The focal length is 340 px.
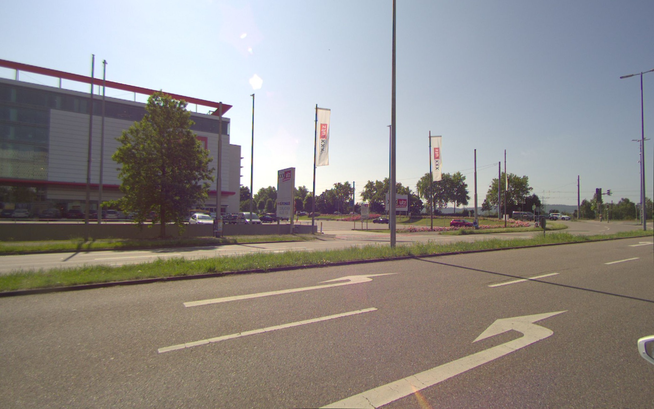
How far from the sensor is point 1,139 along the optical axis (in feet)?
204

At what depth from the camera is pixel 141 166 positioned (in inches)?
910

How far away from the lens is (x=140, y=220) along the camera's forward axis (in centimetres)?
2431

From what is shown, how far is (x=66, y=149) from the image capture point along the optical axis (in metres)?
67.3

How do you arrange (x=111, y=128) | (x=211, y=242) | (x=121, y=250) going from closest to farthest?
(x=121, y=250) < (x=211, y=242) < (x=111, y=128)

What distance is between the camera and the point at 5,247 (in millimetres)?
15392

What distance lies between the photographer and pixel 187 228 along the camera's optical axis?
30479mm

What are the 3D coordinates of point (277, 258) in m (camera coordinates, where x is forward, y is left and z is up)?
(8.59, 1.34, -1.27)

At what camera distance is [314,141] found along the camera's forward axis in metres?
30.2

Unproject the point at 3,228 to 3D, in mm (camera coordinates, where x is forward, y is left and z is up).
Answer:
(23748, 23104, -1441)

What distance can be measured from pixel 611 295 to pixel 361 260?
212 inches

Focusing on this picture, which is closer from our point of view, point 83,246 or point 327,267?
point 327,267

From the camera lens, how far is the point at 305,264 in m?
8.45

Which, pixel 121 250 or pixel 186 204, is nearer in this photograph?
pixel 121 250

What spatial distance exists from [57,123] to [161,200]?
6305 centimetres

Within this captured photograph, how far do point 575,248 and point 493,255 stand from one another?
5.05 m

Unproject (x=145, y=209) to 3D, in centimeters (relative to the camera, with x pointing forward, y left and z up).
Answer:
(2384, 1305, -19)

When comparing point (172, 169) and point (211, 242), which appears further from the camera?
point (172, 169)

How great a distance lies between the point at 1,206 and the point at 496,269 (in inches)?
3052

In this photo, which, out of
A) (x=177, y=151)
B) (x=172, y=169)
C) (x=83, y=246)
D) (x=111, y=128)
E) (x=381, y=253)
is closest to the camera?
(x=381, y=253)

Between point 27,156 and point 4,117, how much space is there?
7.51 meters

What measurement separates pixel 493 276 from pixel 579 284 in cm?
159

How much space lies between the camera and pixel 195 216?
108ft
